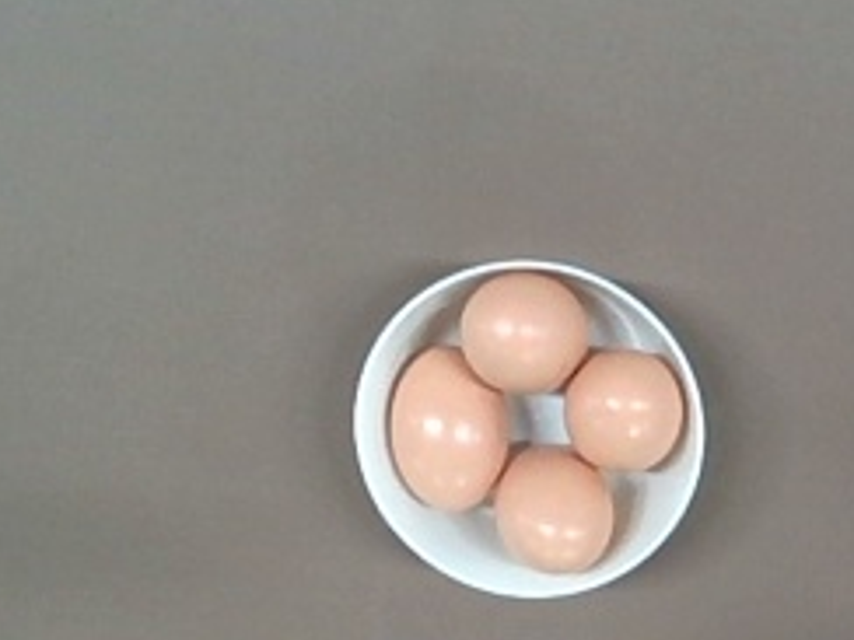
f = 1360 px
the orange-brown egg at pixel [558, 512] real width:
4 centimeters
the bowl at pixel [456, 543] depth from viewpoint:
49 centimeters
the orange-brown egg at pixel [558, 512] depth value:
47 centimeters
